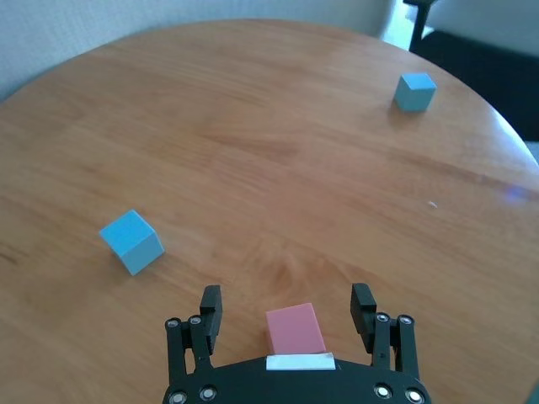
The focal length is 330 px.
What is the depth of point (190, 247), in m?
0.27
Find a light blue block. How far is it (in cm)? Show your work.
Location: (131, 241)
Edge pixels: (116, 219), (151, 262)
Apparent size = √((151 − 116)² + (262 − 219)²) = 55 px
Real size ≈ 4.2 cm
Depth = focal length × real size / apparent size = 330 × 4.2 / 55 = 25.2 cm
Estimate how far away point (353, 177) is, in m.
0.32
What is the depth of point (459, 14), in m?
1.07
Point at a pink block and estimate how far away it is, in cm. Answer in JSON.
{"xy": [294, 331], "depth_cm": 19.8}
